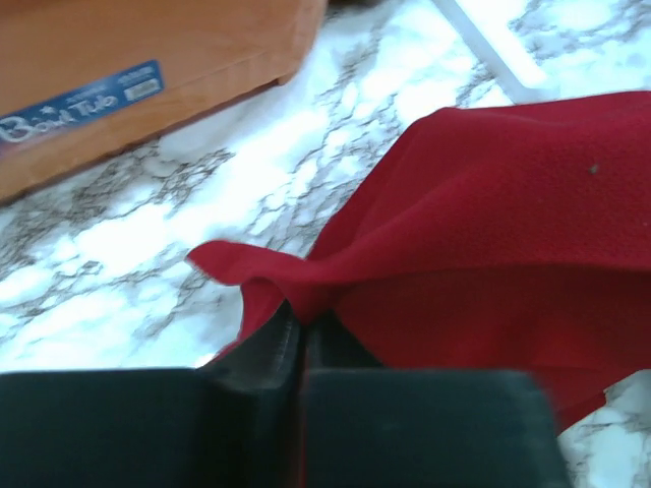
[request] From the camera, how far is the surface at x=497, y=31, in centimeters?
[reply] About 37.7 centimetres
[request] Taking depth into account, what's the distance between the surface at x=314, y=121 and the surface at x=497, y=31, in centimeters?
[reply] About 20.9 centimetres
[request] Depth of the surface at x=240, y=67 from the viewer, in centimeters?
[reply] About 26.5 centimetres
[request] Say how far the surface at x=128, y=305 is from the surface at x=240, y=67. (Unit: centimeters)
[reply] About 17.3 centimetres
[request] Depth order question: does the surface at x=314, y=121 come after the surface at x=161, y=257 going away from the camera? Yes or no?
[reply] Yes
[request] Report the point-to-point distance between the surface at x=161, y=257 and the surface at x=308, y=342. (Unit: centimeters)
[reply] About 20.7 centimetres
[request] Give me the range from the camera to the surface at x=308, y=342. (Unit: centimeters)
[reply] About 9.4 centimetres
